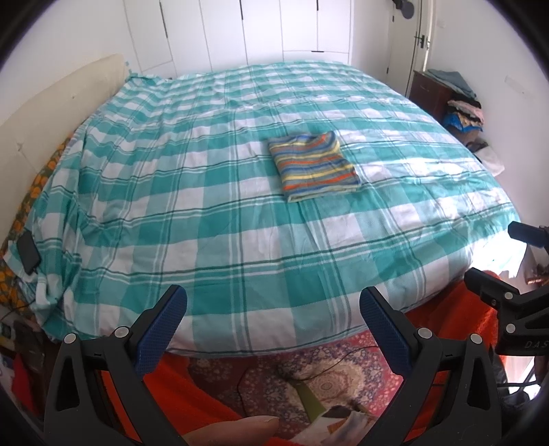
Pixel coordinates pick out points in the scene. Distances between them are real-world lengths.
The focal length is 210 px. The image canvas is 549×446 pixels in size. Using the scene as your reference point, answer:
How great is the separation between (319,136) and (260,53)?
1.865 metres

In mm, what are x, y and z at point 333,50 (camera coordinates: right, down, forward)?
(674, -1942, 1645)

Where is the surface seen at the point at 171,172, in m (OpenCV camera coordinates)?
(-0.302, -0.165, 0.576)

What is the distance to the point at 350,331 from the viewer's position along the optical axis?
0.332 meters

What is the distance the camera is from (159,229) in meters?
0.462

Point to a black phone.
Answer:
(28,252)

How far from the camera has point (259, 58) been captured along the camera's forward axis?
5.545 ft

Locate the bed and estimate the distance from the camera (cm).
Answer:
[212, 219], 46.6 cm

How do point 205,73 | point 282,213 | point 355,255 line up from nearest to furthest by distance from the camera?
point 355,255 < point 282,213 < point 205,73

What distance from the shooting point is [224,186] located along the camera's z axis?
20.90 inches

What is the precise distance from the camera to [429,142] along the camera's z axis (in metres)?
0.596

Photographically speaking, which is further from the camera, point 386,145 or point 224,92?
point 224,92

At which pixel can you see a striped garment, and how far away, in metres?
(314, 166), 0.522 metres

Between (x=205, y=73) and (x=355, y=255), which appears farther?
(x=205, y=73)

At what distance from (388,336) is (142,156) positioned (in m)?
0.814

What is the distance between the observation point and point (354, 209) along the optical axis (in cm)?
44.7

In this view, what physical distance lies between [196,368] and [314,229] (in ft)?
2.239

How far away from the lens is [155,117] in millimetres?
822

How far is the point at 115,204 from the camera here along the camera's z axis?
514 mm

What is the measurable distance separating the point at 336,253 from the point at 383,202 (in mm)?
190
